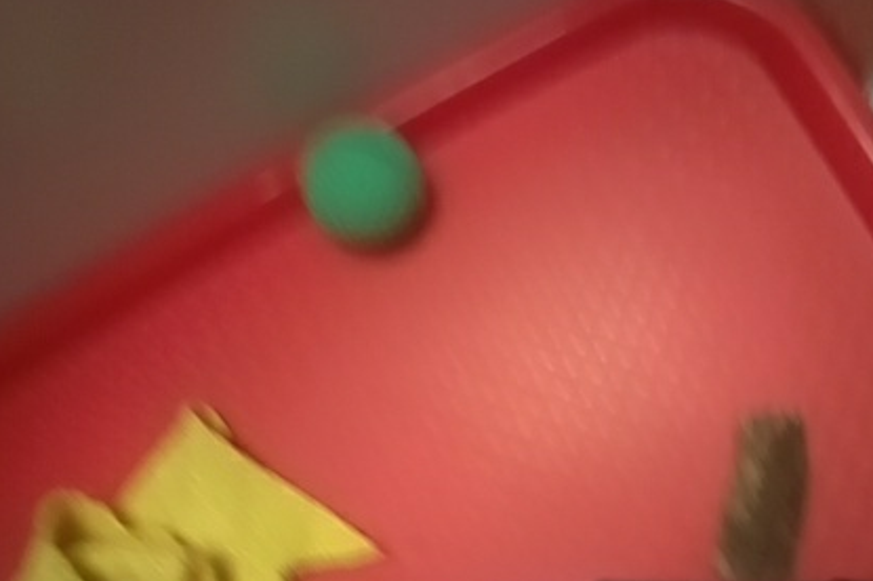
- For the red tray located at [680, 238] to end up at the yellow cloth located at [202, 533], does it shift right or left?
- Left.
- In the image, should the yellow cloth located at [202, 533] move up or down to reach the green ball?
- Up.
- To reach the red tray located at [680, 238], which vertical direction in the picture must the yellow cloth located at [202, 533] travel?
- Up.
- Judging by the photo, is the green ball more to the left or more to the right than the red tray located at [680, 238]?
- Left.
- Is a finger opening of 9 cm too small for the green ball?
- No.
